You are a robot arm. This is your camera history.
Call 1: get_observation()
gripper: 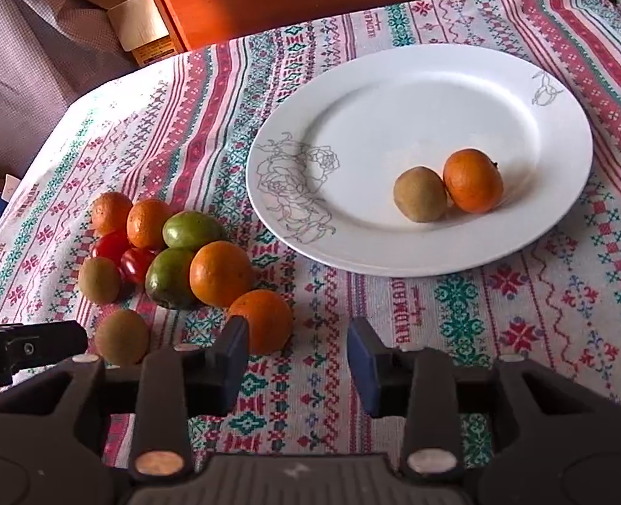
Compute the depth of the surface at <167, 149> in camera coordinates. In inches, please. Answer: Roughly 14 inches.
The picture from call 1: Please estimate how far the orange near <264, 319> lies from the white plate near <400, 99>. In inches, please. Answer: They're about 7 inches apart.
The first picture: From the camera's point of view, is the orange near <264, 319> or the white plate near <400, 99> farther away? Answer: The white plate, I'd say.
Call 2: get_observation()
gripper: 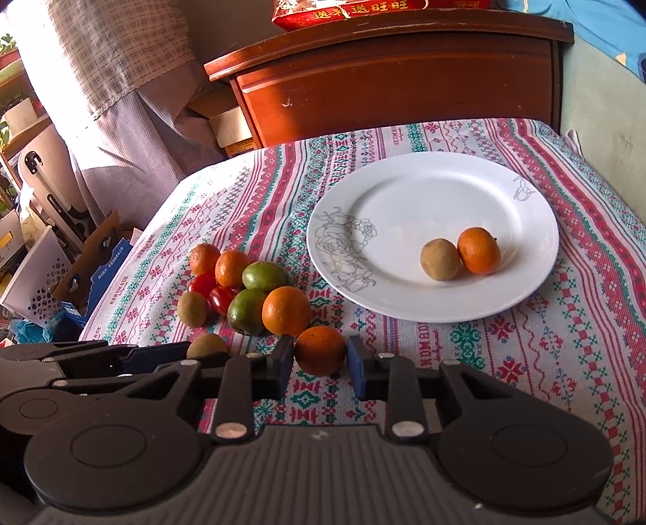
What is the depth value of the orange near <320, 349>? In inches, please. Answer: It's about 5 inches away.
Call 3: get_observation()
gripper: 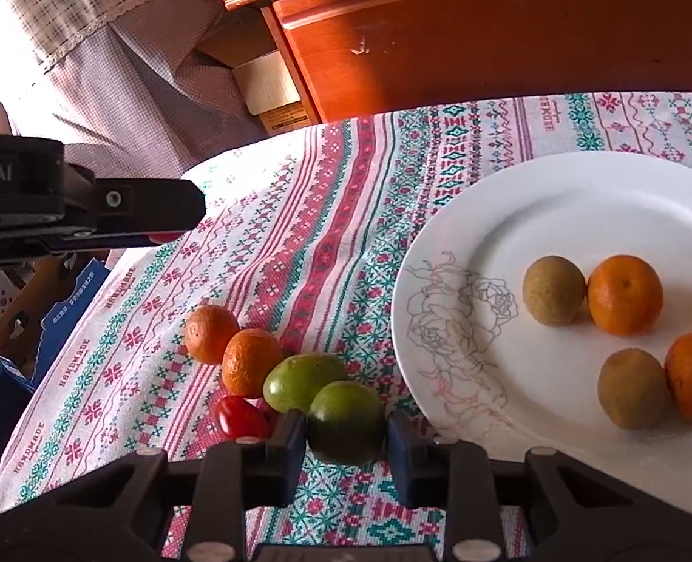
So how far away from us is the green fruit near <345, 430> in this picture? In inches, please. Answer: I'd say 5 inches.
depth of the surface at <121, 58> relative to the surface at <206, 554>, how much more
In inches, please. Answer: About 16 inches.
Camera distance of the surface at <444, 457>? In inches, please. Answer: That's 4 inches.
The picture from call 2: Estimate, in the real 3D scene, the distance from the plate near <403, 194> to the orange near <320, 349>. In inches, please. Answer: Somewhere around 7 inches.
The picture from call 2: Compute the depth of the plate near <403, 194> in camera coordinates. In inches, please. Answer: That's 10 inches.
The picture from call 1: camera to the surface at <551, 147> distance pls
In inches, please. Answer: The depth is 9 inches.
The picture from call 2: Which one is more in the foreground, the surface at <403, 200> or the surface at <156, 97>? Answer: The surface at <403, 200> is nearer.
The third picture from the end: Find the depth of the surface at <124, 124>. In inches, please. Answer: Roughly 16 inches.
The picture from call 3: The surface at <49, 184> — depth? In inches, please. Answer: 3 inches from the camera.
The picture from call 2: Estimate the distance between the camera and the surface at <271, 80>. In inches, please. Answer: It's roughly 13 inches from the lens.
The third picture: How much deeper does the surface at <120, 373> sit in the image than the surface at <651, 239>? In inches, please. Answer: The surface at <120, 373> is 3 inches farther back.
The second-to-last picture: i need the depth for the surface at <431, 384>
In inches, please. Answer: Depth: 3 inches.
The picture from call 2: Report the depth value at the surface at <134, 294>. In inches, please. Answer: Somewhere near 11 inches.
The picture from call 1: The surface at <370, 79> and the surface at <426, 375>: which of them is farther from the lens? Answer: The surface at <370, 79> is the farther one.
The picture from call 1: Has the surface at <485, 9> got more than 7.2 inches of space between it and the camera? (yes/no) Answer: Yes
